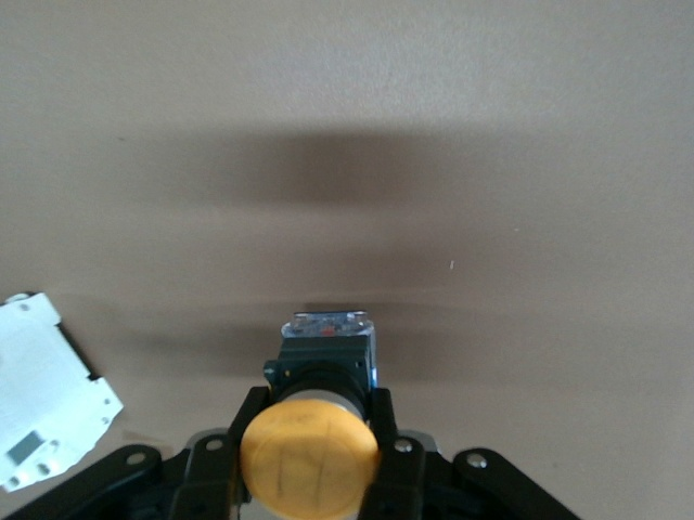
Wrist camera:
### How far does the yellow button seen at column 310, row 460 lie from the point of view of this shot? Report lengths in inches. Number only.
4.4

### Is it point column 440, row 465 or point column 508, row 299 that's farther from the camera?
point column 508, row 299

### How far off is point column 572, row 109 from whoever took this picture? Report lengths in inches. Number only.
6.4

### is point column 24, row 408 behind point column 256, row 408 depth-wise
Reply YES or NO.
YES

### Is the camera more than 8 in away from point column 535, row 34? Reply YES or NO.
NO

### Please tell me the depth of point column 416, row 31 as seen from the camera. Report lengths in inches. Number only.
6.2

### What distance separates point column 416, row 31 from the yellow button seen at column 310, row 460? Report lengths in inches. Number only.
6.0

